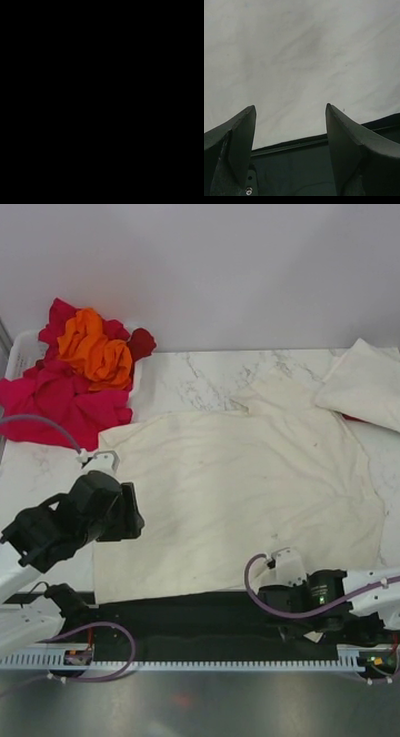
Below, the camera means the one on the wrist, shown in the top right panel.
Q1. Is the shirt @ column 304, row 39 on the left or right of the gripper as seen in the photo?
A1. Right, that's it.

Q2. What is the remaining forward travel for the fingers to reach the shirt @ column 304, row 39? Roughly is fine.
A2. It's 16 centimetres.

